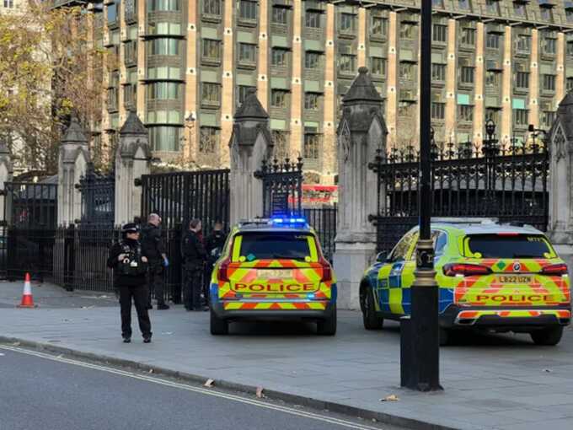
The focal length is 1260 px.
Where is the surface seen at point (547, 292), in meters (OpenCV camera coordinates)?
(3.40, 1.00, 16.34)

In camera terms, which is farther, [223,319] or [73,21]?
[73,21]

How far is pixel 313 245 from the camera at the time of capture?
18359 millimetres

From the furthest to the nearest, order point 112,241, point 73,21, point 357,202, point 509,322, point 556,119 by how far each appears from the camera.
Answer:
point 73,21 > point 112,241 > point 357,202 > point 556,119 > point 509,322

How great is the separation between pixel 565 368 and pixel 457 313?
6.83ft

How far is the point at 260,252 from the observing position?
59.6ft

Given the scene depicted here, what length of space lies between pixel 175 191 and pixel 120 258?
35.4ft

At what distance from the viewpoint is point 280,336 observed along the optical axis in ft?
61.0

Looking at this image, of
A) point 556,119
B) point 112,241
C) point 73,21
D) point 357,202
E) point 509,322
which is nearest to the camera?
point 509,322

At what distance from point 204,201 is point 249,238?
8.80m

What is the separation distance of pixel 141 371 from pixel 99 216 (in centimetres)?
1726

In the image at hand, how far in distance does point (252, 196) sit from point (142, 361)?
10890 mm

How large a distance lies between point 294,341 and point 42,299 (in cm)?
1064

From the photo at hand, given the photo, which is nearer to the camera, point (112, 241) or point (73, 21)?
point (112, 241)

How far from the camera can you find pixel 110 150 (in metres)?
69.6

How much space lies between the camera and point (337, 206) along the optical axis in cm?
2484

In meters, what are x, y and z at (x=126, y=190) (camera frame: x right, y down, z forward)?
(-3.75, -0.56, 29.48)

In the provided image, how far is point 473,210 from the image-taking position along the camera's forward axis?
21.3 m

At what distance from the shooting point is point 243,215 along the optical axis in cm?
2544

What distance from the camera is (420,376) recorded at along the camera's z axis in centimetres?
1208

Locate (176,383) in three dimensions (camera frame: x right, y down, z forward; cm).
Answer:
(-118, 180, 1341)

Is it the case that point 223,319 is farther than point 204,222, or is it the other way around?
point 204,222

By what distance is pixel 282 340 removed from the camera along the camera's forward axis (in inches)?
709
